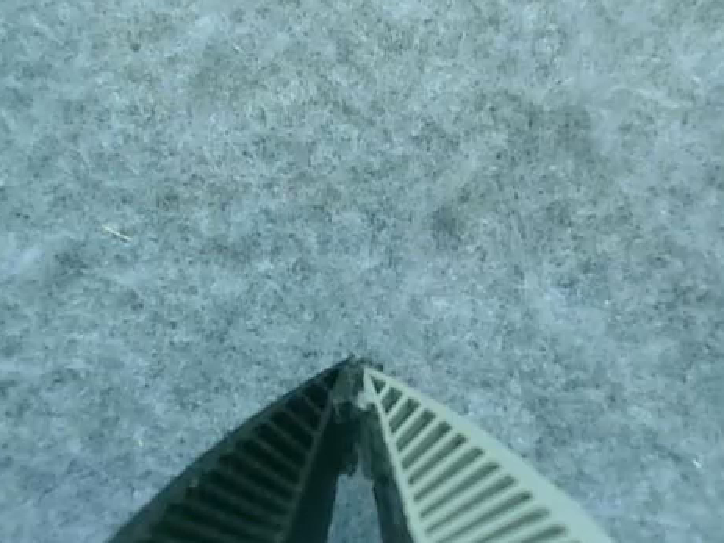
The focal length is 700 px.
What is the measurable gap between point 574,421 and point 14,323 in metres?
0.114

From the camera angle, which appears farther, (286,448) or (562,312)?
(562,312)

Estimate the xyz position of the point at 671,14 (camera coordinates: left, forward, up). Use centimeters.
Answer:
(-6.3, 14.0, 5.2)

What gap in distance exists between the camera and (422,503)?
0.093 meters

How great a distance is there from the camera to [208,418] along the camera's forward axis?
0.465 ft

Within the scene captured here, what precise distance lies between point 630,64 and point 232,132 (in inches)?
3.24

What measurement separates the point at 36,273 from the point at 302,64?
6.9cm

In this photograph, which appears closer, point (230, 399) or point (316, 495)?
point (316, 495)

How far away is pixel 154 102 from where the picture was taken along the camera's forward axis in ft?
0.491

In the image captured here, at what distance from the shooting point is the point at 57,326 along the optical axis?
0.147 metres

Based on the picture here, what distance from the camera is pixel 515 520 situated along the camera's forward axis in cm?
8.7

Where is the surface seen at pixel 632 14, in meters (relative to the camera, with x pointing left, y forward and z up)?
(-0.055, 0.141, 0.052)

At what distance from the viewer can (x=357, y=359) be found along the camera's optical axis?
0.140 meters

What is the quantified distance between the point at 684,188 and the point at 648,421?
0.046m

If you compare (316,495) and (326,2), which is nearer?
(316,495)

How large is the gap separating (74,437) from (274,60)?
86 mm

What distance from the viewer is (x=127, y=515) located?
141 millimetres

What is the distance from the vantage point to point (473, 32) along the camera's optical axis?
144 millimetres

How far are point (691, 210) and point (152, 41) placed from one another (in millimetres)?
116

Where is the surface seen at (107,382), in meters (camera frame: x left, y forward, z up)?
(0.051, 0.144, -0.022)

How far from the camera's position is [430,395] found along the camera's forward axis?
0.138 meters
